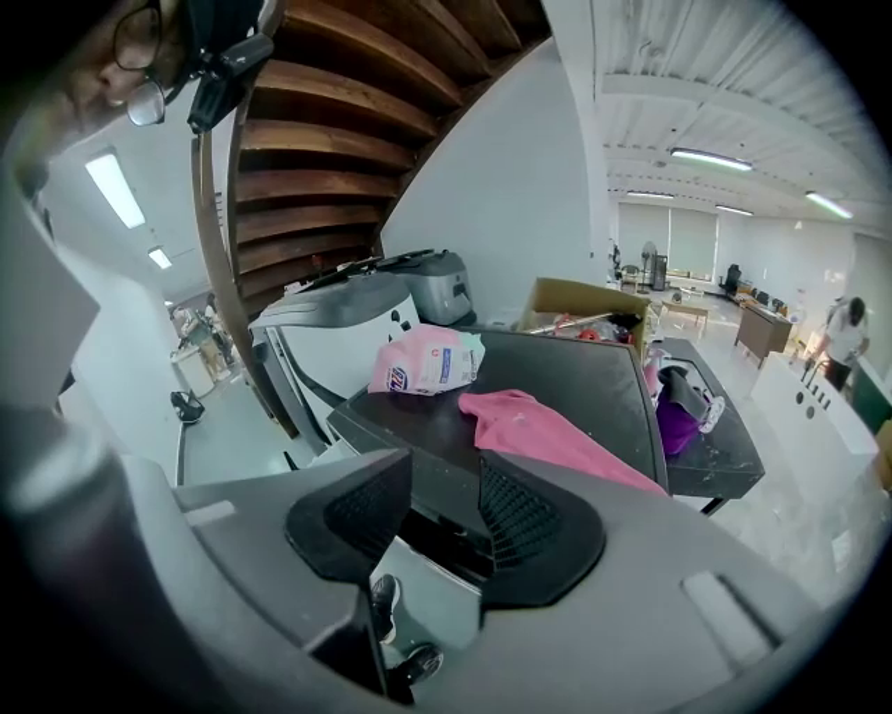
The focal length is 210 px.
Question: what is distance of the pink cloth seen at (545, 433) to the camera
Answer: 28 cm

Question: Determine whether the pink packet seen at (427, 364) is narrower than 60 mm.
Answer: no

